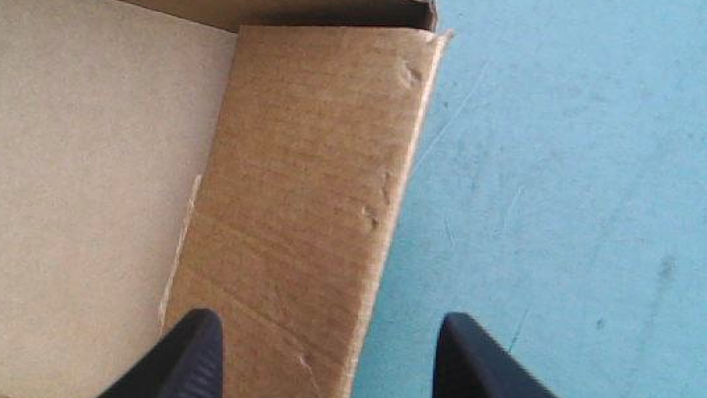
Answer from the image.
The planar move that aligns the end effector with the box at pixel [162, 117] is 69mm to the left and 3mm up.
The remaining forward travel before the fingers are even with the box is 166mm.
